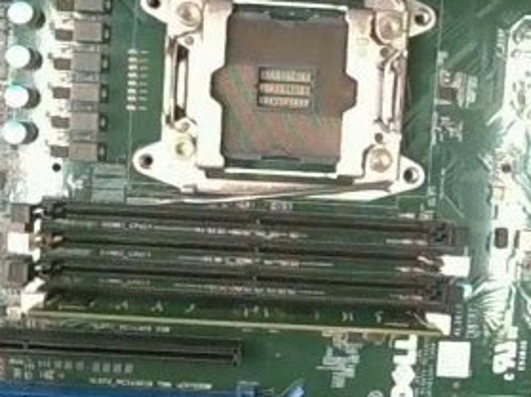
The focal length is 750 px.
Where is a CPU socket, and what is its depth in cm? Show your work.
Location: (286, 69)
Endpoints: (164, 83), (403, 94)
Size in the image = √((403 − 164)² + (94 − 83)²) = 239 px
Physical size ≈ 8.4 cm
Distance from the camera = focal length × physical size ÷ size in the image = 750 × 8.4 ÷ 239 = 26.4 cm
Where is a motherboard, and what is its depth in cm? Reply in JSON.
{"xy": [244, 149], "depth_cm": 26.5}
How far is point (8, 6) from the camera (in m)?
0.262
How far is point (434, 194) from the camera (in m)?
0.271
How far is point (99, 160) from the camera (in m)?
0.267
